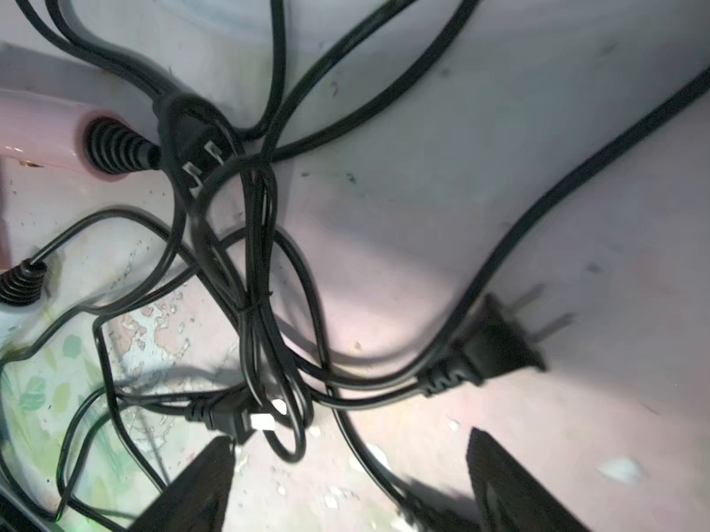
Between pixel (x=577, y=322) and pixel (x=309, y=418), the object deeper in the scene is pixel (x=309, y=418).
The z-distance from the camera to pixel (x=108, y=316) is 18.2 cm.
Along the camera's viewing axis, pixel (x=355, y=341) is 13.9 cm out.
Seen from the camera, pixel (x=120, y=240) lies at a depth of 17.2 cm.
